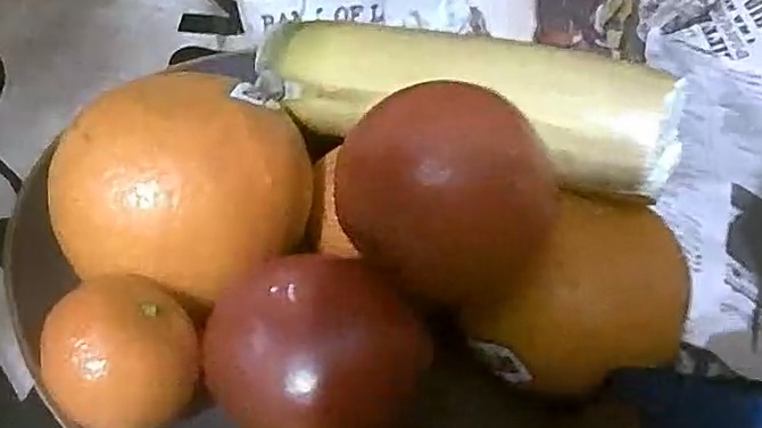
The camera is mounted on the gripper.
**If this image were shown on a transparent display and viewed from its back, is the small orange at (x=122, y=351) to the right or left of the small dark brownish-red fruit at (x=444, y=175)?**
right

**Counting the small orange at (x=122, y=351) and the small dark brownish-red fruit at (x=444, y=175), how many lie further left in the image than the small dark brownish-red fruit at (x=444, y=175): none or one?**
one

**Scanning this photo from top to bottom, which do you reach first, the small dark brownish-red fruit at (x=444, y=175) or the small orange at (x=122, y=351)?**
the small dark brownish-red fruit

**Ranking the objects by how close they appear to the image's bottom edge, closest first, does the small orange at (x=122, y=351) rank above the small dark brownish-red fruit at (x=444, y=175)?**
yes

